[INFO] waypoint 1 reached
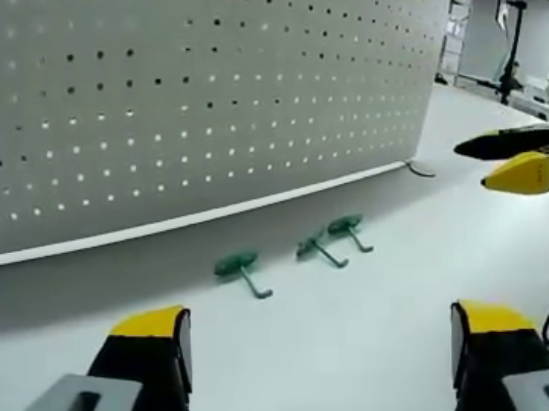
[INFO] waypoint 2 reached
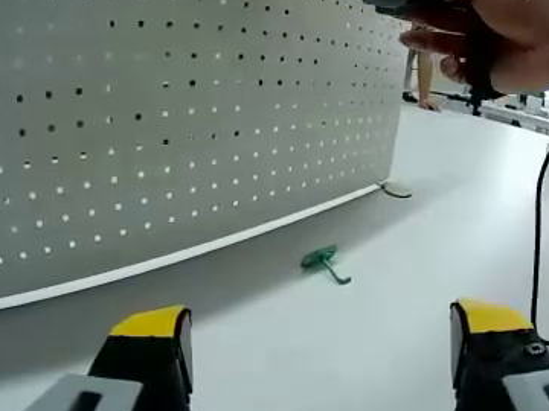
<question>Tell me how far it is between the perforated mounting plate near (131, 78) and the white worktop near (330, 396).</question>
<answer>about 28.4 cm</answer>
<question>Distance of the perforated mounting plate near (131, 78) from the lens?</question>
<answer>about 23.2 cm</answer>
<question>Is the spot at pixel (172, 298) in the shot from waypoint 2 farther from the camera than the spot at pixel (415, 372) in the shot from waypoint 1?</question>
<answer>yes</answer>
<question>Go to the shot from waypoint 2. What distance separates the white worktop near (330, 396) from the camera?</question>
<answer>about 19.8 cm</answer>
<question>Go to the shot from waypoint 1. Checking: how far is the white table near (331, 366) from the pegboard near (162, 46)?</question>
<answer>about 28.4 cm</answer>
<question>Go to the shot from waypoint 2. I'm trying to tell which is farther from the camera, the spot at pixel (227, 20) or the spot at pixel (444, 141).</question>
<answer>the spot at pixel (444, 141)</answer>
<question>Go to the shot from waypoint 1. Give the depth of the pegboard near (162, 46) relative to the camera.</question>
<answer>about 23.5 cm</answer>
